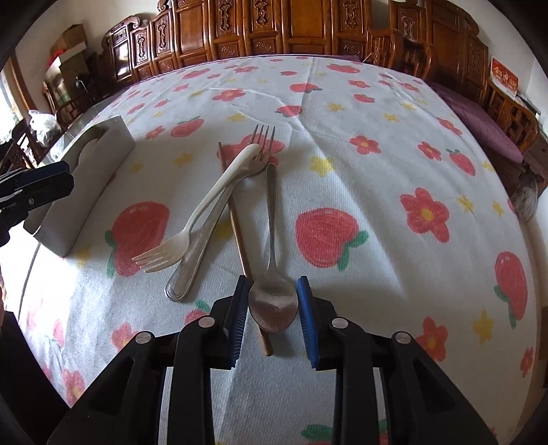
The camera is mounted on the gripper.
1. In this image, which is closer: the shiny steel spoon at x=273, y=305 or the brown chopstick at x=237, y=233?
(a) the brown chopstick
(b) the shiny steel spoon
b
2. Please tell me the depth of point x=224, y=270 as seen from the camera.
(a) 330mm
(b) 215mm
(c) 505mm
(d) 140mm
d
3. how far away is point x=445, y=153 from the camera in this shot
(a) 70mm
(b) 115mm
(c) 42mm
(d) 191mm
d
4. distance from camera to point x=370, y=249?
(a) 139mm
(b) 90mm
a
